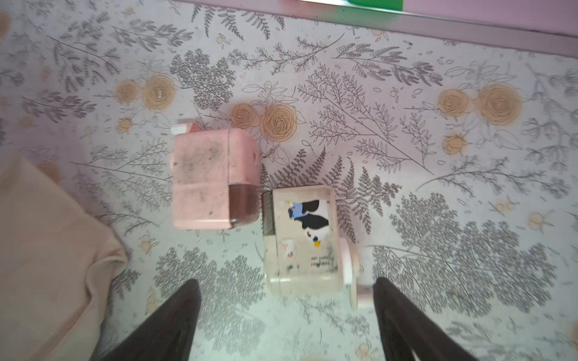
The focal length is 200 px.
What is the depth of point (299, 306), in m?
0.20
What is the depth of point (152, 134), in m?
0.23
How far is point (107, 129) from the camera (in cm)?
24.1
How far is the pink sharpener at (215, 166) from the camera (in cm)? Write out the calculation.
True size ≈ 7.6 cm
Opposite edges: (215, 130), (217, 229)
Size in pixels = √((217 − 215)² + (229 − 130)²) = 99 px
Distance = focal length × true size ÷ size in pixels = 200 × 7.6 ÷ 99 = 15.4 cm
